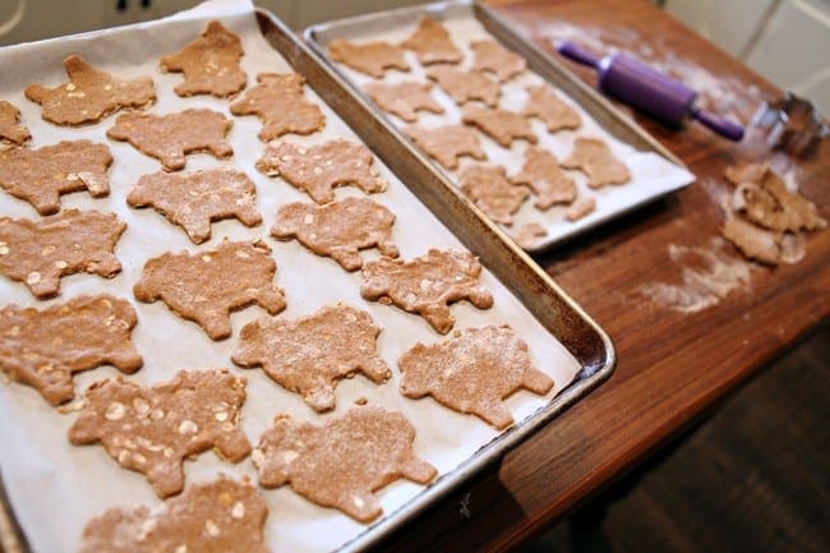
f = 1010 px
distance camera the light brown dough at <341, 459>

~17.7 in

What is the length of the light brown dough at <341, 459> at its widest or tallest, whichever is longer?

~3.1 in

